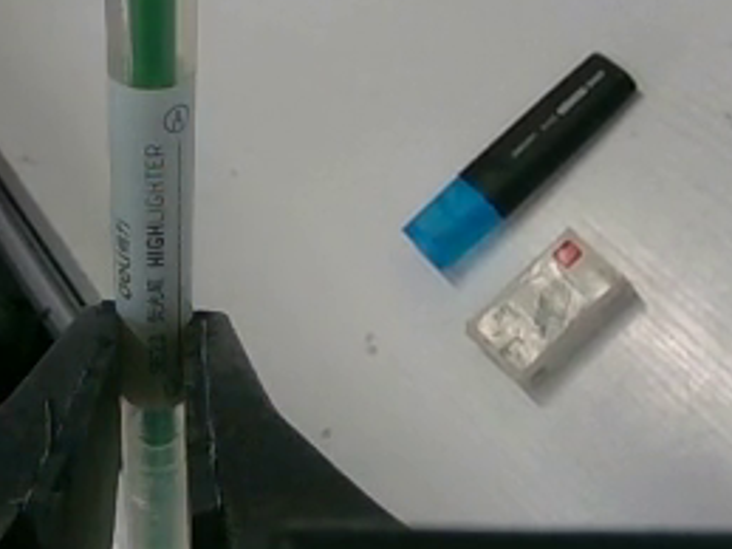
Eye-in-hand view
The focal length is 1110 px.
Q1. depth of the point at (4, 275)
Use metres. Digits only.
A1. 0.553

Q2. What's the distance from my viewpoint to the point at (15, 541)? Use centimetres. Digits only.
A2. 7.3

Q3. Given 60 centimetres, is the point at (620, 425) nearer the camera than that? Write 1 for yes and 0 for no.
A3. 1

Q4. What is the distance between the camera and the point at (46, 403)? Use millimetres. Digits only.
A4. 105

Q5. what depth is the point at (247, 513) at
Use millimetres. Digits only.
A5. 82

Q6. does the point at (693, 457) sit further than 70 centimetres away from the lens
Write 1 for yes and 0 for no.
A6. 0

